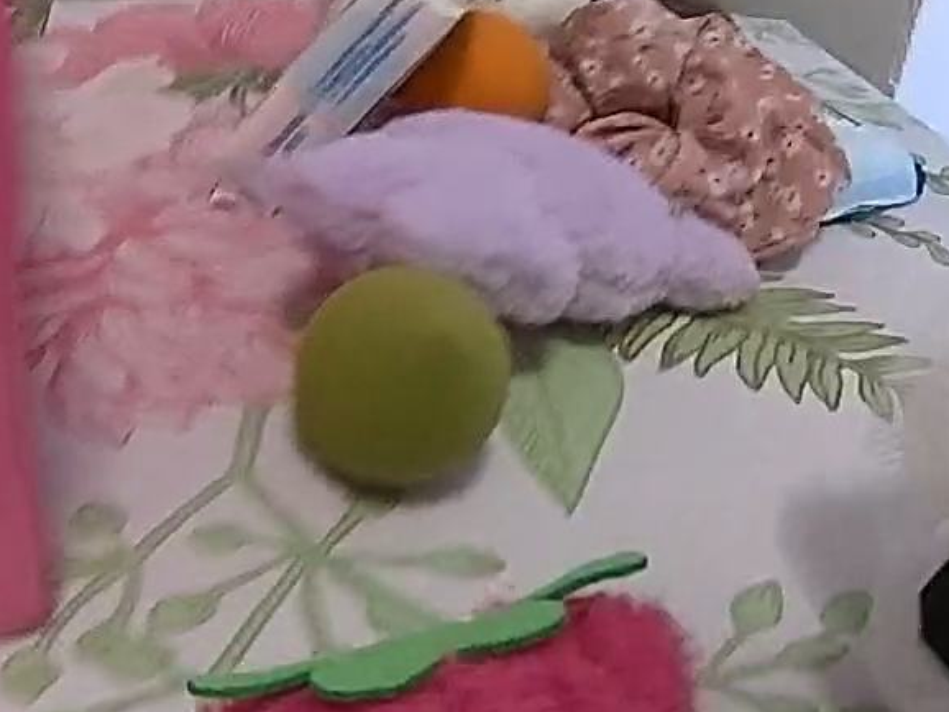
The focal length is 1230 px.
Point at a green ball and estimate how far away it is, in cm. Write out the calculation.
Pixel: (403, 378)
Edge pixels: (379, 497), (421, 270)
Apparent size = sqrt((421 - 379)^2 + (497 - 270)^2) = 231 px
Real size: about 4.3 cm
Depth = focal length * real size / apparent size = 1230 * 4.3 / 231 = 22.9 cm
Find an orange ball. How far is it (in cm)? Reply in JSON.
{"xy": [490, 66], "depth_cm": 31.0}
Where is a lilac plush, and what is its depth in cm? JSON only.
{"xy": [522, 222], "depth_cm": 25.0}
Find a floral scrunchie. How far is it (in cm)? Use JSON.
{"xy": [695, 123], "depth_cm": 32.4}
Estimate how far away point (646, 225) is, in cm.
28.0
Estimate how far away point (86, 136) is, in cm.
34.0
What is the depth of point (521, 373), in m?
0.27
